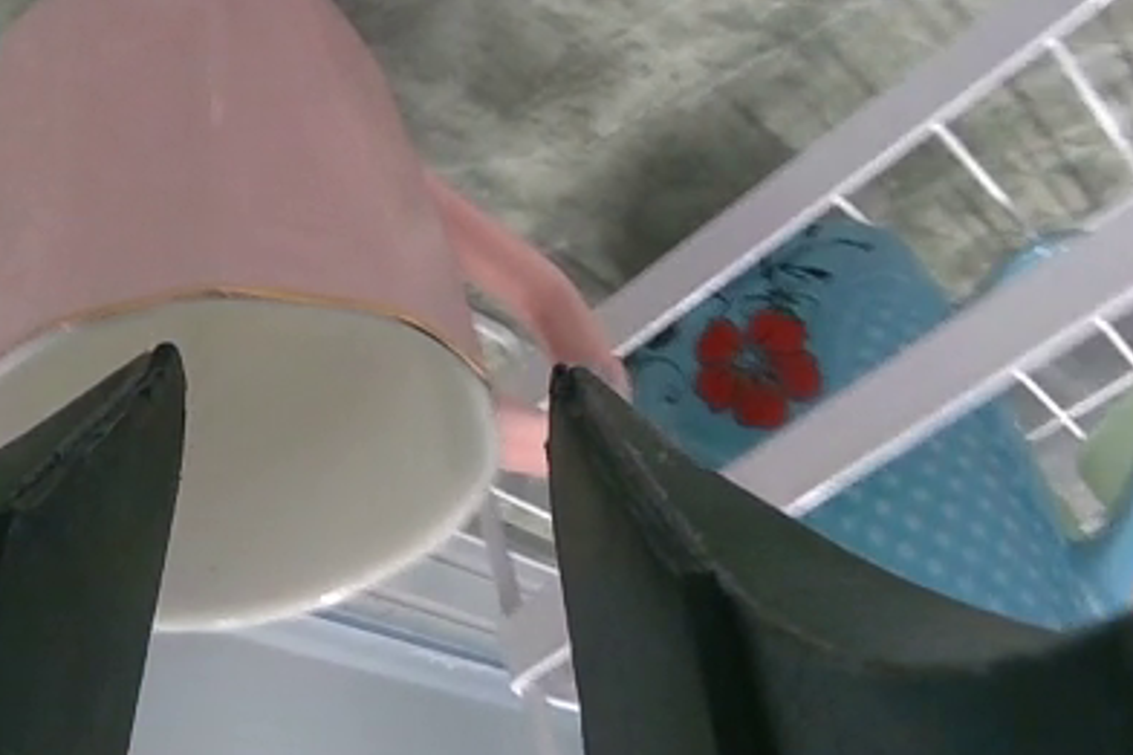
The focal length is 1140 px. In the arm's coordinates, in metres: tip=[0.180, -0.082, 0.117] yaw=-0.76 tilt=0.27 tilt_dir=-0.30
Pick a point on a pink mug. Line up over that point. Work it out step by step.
Pink mug: pixel (197, 175)
Where the gripper would land: (349, 326)
Offset right in the image ≈ -0.017 m
Offset up in the image ≈ 0.017 m
Image right, in the arm's axes = (cos(yaw), sin(yaw)) = (cos(-0.76), sin(-0.76)) = (0.725, -0.689)
Image up, in the arm's axes = (-sin(yaw), cos(yaw)) = (0.689, 0.725)
Move = offset right × image right + offset up × image up = -0.017 × (0.725, -0.689) + 0.017 × (0.689, 0.725) = (-0.001, 0.024) m
New position = tip + move = (0.180, -0.082) + (-0.001, 0.024) = (0.179, -0.058) m
Distance to move = √((-0.001)² + 0.024²) = 0.024 m
Lined up before the move (within 0.02 m)? 0.024 ≥ 0.02, so no
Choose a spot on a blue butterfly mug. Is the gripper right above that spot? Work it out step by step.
Blue butterfly mug: pixel (963, 513)
Where the gripper would land: (349, 326)
Offset right in the image ≈ 0.110 m
Offset up in the image ≈ -0.062 m
Image right, in the arm's axes = (cos(yaw), sin(yaw)) = (cos(-0.76), sin(-0.76)) = (0.725, -0.689)
Image up, in the arm's axes = (-sin(yaw), cos(yaw)) = (0.689, 0.725)
Move = offset right × image right + offset up × image up = 0.110 × (0.725, -0.689) + (-0.062) × (0.689, 0.725) = (0.037, -0.121) m
New position = tip + move = (0.180, -0.082) + (0.037, -0.121) = (0.217, -0.203) m
Distance to move = √(0.037² + (-0.121)²) = 0.127 m
Lined up (within 0.02 m)? 0.127 ≥ 0.02, so no
